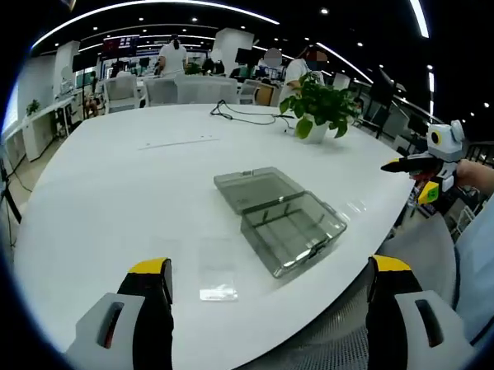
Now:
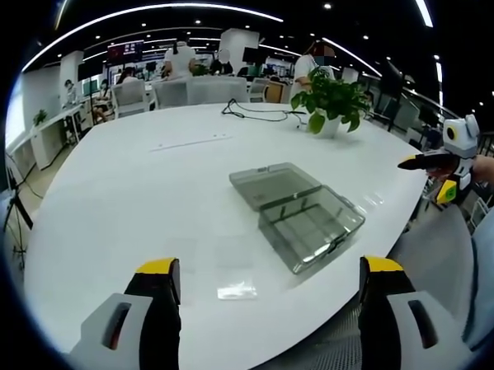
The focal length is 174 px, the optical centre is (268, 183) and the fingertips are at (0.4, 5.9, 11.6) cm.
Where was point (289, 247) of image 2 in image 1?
[270, 251]
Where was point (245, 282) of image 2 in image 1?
[226, 284]
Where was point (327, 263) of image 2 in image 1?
[308, 268]
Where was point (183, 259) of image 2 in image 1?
[174, 260]
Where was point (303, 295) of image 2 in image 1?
[283, 299]
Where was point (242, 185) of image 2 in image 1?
[227, 188]
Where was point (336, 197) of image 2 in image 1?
[318, 203]
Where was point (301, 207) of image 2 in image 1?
[284, 212]
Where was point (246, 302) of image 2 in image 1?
[227, 303]
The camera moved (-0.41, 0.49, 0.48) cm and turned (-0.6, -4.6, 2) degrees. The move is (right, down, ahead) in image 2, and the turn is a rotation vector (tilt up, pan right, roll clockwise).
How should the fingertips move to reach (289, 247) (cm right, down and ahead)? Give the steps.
Same point in image 1: (270, 251)
Lens distortion: small
Without the rotation = (270, 251) rotated by (0.6, 4.6, -2) degrees = (286, 249)
Disparity in x = 286 − 289 = -3 px, too small to triangulate
Depth ≈ 21.7 cm
Right of the camera ≈ 2.7 cm
Down from the camera ≈ 8.5 cm
From the fingertips = (right, down, depth) − fingertips = (2.7, 8.5, 21.7) − (0.4, 5.9, 11.6) = (2.3, 2.6, 10.1) cm
Is that point where the fingertips would close? no
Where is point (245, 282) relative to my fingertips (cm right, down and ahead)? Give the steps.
Same point in image 1: (226, 284)
Lens distortion: too large to triangulate
Depth ≈ 20.7 cm
Right of the camera ≈ -3.1 cm
Down from the camera ≈ 13.4 cm
From the fingertips = (right, down, depth) − fingertips = (-3.1, 13.4, 20.7) − (0.4, 5.9, 11.6) = (-3.5, 7.5, 9.1) cm
Is that point where the fingertips would close? no
